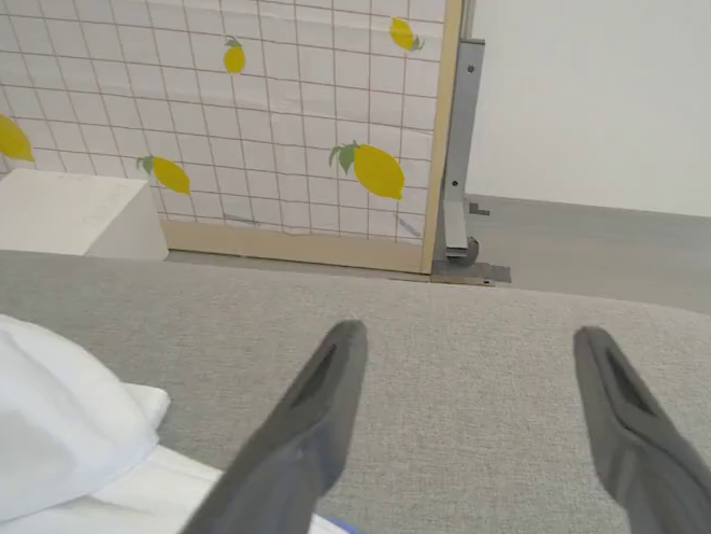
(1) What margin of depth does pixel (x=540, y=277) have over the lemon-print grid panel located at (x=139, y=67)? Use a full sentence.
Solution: Pixel (x=540, y=277) is more remote from the camera than the lemon-print grid panel located at (x=139, y=67) by 16.2 cm.
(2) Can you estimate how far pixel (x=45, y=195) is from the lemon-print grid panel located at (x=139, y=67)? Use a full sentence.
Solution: distance from the lemon-print grid panel located at (x=139, y=67) to pixel (x=45, y=195) is roughly 25.7 cm
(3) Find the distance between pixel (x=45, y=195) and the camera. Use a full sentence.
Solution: The image puts pixel (x=45, y=195) at a depth of 90.5 cm.
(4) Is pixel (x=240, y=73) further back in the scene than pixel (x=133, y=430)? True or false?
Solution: True.
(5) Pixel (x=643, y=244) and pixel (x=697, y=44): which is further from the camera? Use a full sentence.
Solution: Of pixel (x=643, y=244) and pixel (x=697, y=44), the more distant from the viewpoint is pixel (x=643, y=244).
